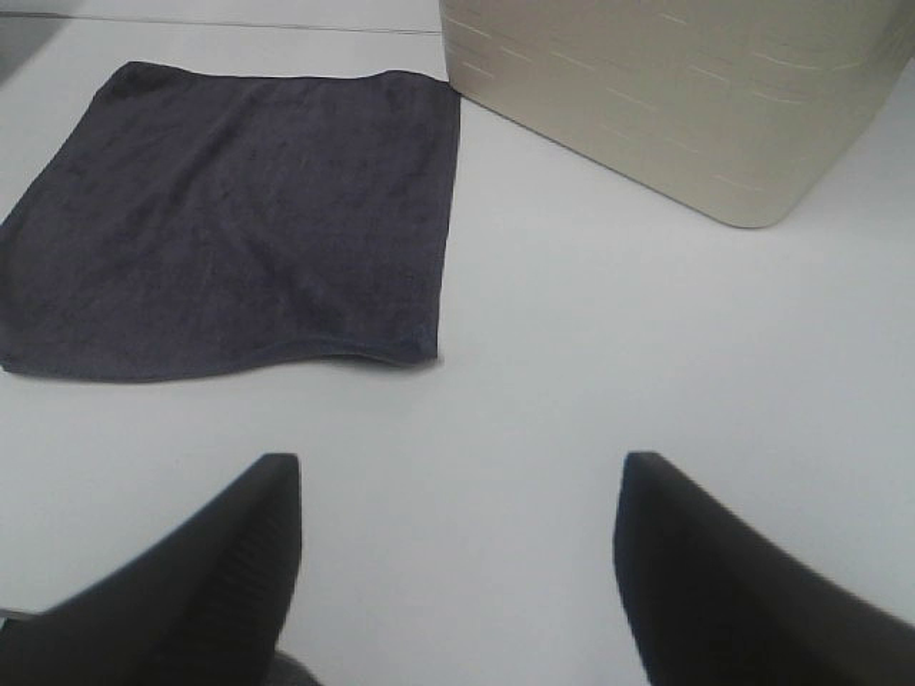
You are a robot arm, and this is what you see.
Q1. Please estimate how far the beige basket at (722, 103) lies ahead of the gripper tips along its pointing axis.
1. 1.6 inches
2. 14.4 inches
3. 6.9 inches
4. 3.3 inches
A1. 2. 14.4 inches

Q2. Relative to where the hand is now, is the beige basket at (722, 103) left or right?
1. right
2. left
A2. 1. right

